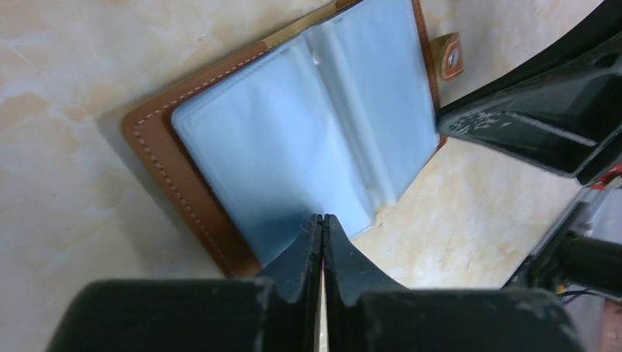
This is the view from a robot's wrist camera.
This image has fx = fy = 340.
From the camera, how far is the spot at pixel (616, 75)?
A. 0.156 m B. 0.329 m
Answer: A
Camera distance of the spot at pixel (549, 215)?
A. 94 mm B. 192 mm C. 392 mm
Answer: C
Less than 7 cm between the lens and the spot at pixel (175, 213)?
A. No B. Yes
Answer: A
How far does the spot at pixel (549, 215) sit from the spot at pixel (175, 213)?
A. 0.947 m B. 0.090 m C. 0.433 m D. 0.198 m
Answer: C
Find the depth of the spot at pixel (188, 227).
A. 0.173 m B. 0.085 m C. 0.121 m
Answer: C
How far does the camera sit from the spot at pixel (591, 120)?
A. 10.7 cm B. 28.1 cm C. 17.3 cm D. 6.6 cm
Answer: C
